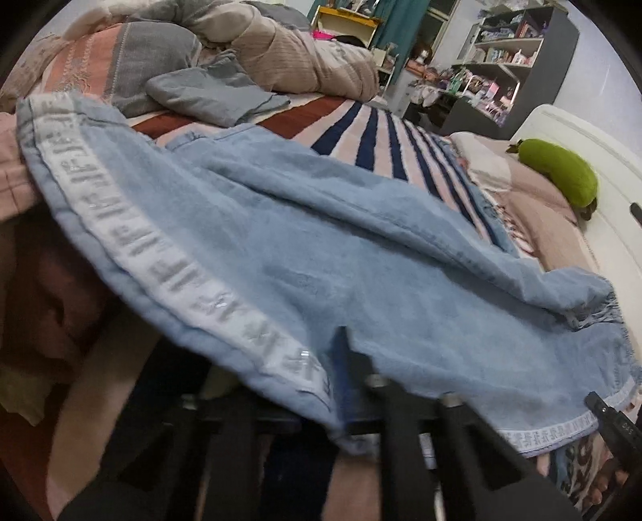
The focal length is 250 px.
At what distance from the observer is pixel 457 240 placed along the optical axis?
0.211 meters

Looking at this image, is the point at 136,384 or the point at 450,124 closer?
the point at 136,384

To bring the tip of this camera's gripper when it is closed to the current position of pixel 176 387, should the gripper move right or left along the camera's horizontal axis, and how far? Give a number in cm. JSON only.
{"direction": "left", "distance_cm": 6.7}

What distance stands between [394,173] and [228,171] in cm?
28.7

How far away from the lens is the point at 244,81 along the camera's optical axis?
439mm

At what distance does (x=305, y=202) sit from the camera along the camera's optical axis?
0.668 ft

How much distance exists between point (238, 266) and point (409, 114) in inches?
98.23

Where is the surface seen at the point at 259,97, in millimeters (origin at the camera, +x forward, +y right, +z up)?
(404, -122, 354)

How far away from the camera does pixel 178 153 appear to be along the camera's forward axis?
0.196 m

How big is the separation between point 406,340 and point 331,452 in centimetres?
8.8

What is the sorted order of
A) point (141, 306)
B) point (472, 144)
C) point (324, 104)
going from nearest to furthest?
point (141, 306) < point (324, 104) < point (472, 144)

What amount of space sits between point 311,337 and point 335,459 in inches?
2.67

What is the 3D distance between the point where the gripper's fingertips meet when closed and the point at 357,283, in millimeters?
52

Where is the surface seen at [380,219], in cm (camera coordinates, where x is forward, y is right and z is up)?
(20.8, 5.3, 4.4)

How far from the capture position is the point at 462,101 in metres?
0.951

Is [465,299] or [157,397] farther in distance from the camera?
[465,299]

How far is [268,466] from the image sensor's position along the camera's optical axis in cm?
8.3

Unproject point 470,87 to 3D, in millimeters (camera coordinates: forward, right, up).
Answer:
(1347, 1280, 1536)

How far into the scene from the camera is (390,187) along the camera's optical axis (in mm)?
271

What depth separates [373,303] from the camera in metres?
0.165

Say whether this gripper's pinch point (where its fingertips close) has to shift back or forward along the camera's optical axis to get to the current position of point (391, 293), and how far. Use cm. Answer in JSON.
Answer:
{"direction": "forward", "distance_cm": 4.6}

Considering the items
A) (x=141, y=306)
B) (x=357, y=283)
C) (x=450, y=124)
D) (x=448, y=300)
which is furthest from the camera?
(x=450, y=124)

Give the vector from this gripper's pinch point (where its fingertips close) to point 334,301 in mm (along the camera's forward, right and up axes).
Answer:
(16, 9, 16)

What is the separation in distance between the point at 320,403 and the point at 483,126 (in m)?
1.569

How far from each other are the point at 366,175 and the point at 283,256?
0.176m

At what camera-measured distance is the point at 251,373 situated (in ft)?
0.230

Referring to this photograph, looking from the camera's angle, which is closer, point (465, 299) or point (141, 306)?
point (141, 306)
